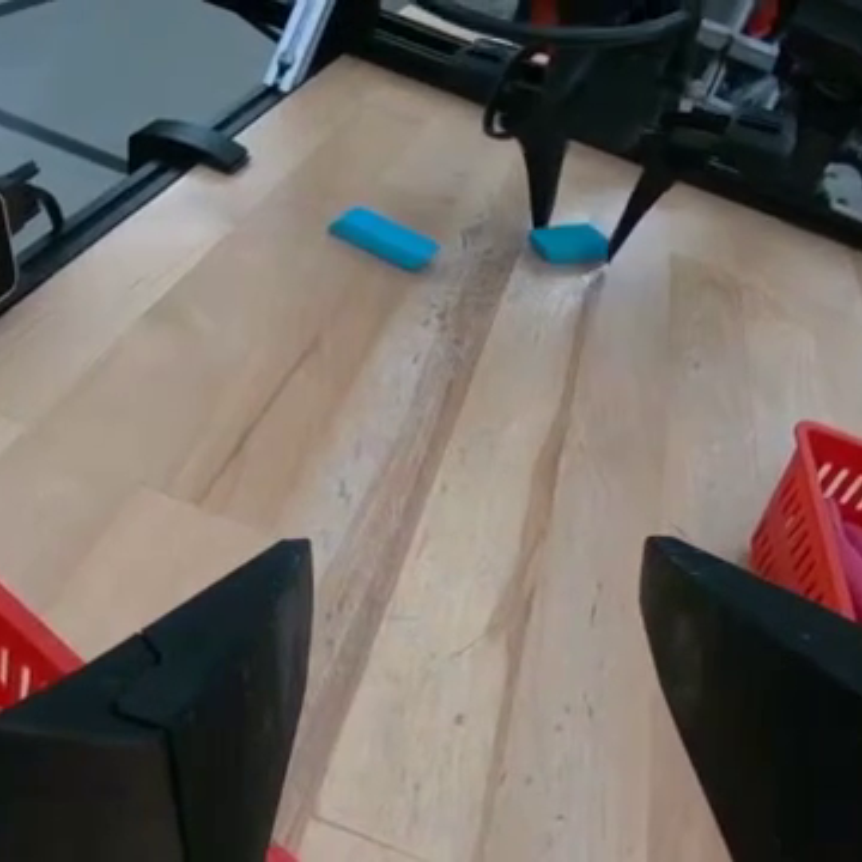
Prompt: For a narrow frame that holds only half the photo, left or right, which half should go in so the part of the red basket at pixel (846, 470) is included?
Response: Right

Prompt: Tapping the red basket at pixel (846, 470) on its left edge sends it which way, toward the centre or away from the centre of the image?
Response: Away from the centre

